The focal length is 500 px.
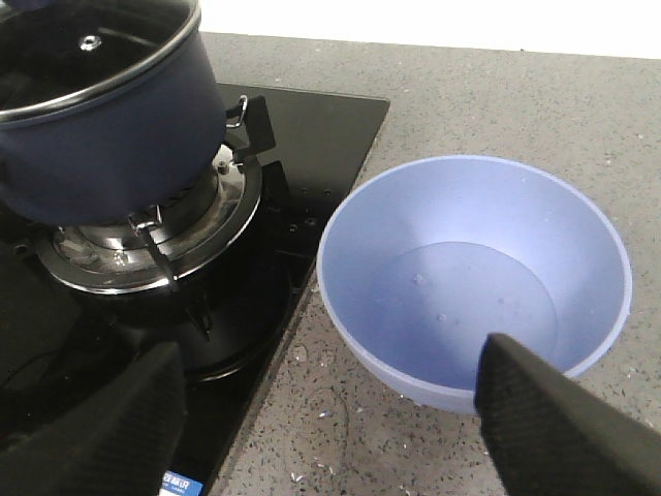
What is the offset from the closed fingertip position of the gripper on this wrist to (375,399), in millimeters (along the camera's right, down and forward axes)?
(22, 59, 166)

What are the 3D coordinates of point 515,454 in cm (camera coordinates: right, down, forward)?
(3.4, 4.1, 9.7)

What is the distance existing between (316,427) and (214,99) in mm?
198

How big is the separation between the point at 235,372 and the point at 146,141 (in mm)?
141

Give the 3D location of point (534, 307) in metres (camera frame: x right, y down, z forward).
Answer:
(0.117, 0.041, 0.297)

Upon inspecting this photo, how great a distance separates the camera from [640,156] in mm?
380

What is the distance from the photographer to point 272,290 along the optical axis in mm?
336

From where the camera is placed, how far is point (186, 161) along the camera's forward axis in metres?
0.298

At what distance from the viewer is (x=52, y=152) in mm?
256

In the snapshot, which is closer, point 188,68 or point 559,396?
point 559,396

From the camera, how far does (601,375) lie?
27.7cm

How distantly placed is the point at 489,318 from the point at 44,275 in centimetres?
30.7

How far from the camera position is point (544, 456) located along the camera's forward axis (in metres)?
0.086

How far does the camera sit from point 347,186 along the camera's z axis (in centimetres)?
39.3

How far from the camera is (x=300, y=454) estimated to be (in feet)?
0.884

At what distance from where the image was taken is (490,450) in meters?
0.111

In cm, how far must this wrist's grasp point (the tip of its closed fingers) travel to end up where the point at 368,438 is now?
17.1

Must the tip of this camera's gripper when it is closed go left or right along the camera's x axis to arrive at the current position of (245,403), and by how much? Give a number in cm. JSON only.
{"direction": "left", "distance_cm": 5.1}

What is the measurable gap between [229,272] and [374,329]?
0.372 feet

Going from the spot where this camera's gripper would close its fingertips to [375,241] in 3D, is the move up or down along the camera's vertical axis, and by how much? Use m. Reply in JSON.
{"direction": "up", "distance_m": 0.029}

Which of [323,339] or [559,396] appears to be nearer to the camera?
[559,396]

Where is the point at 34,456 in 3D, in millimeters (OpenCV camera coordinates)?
(-42, 30, 71)

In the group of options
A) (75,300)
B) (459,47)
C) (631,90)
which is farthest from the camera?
(459,47)

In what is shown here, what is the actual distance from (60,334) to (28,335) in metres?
0.022

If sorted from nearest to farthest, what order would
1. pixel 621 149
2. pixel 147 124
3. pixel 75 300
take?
pixel 147 124, pixel 75 300, pixel 621 149

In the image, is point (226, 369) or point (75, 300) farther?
point (75, 300)

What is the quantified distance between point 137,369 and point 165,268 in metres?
0.249
